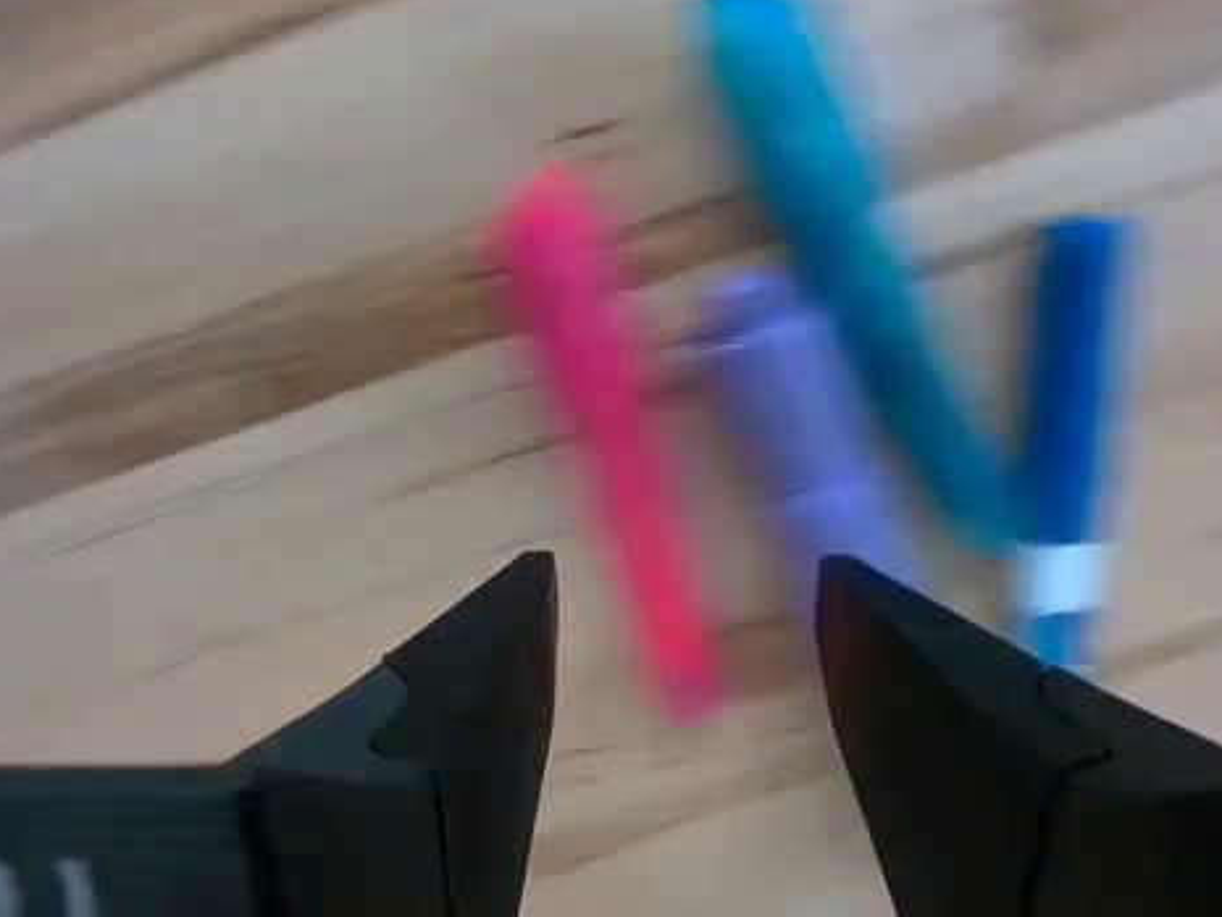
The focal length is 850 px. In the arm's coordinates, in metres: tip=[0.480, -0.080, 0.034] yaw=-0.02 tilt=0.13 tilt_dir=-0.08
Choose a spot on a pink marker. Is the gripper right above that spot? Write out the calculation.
Pink marker: pixel (605, 432)
Spot straight below the gripper: (676, 535)
Error right in the picture ≈ -0.010 m
Error up in the picture ≈ 0.017 m
Picture right, in the arm's axes = (cos(yaw), sin(yaw)) = (cos(-0.02), sin(-0.02)) = (1.000, -0.020)
Picture up, in the arm's axes = (-sin(yaw), cos(yaw)) = (0.020, 1.000)
Move = error right × picture right + error up × picture up = -0.010 × (1.000, -0.020) + 0.017 × (0.020, 1.000) = (-0.010, 0.017) m
Goal = tip + move = (0.480, -0.080) + (-0.010, 0.017) = (0.470, -0.063) m
Length of the move = √((-0.010)² + 0.017²) = 0.01972 m
Lined up (within 0.02 m)? 0.01972 < 0.02, so yes
